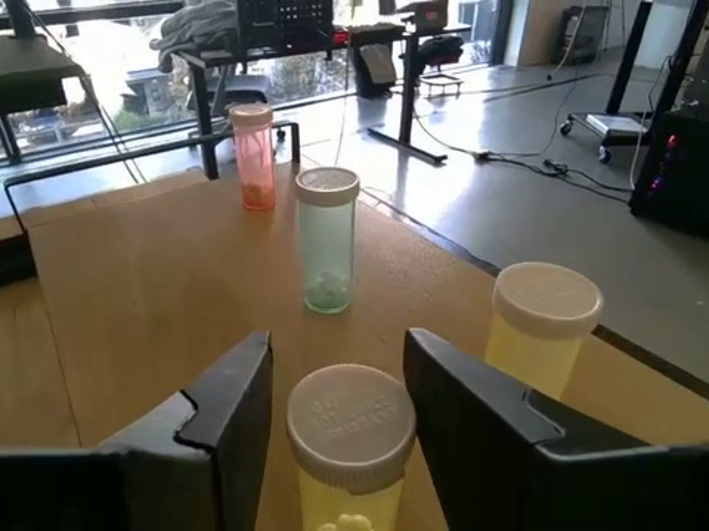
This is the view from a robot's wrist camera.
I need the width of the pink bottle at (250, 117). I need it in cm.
2 cm, roughly.
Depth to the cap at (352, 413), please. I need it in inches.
Depth: 4 in.
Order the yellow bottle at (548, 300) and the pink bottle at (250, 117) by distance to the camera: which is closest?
Going with the yellow bottle.
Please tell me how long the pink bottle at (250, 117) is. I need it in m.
Maybe 0.07 m.
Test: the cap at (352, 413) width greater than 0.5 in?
Yes
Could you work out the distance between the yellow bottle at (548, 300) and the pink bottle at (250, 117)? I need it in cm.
It comes to 21 cm.
